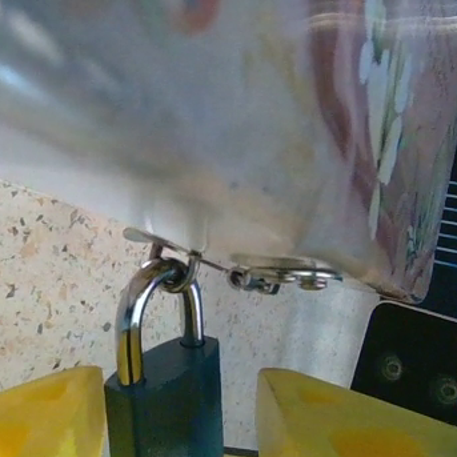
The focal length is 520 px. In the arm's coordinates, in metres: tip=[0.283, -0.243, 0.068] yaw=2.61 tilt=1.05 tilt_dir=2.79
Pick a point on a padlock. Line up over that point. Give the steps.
Padlock: at (163, 416)
Spot straight below the gripper: (169, 388)
Error right in the image ≈ -0.003 m
Error up in the image ≈ -0.003 m
Image right, in the arm's axes = (cos(yaw), sin(yaw)) = (cos(2.61), sin(2.61)) = (-0.862, 0.507)
Image up, in the arm's axes = (-sin(yaw), cos(yaw)) = (-0.507, -0.862)
Move = error right × image right + error up × image up = -0.003 × (-0.862, 0.507) + (-0.003) × (-0.507, -0.862) = (0.004, 0.001) m
New position = tip + move = (0.283, -0.243) + (0.004, 0.001) = (0.287, -0.242) m
Distance to move = √(0.004² + 0.001²) = 0.004 m
Lined up before the move (within 0.02 m)? 0.004 < 0.02, so yes
